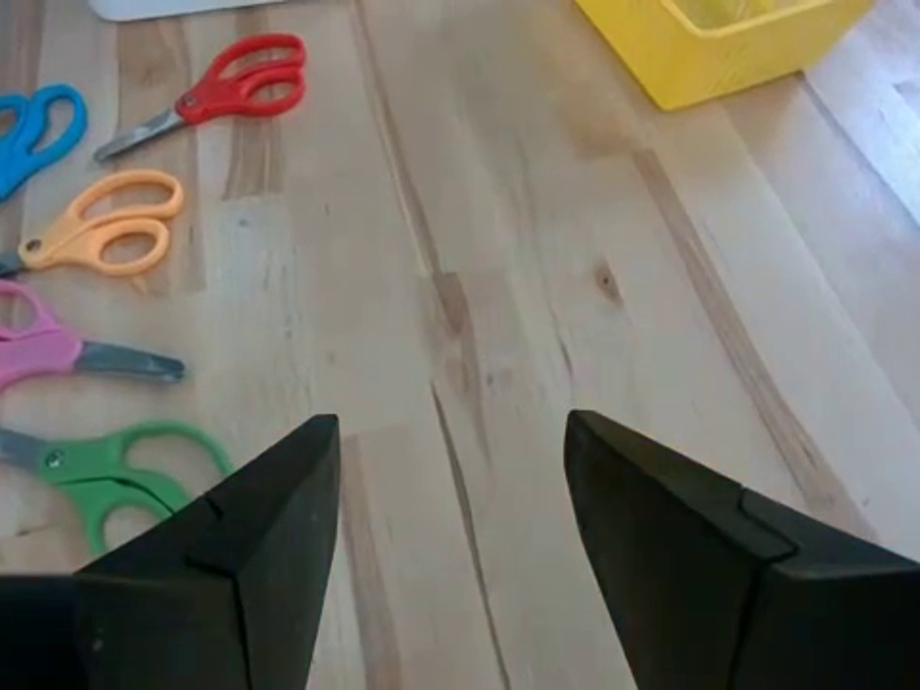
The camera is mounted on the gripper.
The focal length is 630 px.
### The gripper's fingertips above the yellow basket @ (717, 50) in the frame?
No.

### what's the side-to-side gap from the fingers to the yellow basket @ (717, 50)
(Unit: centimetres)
12.6cm right.

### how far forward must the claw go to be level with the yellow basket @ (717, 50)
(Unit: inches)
Roughly 8.0in.

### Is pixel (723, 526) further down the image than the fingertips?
Yes.

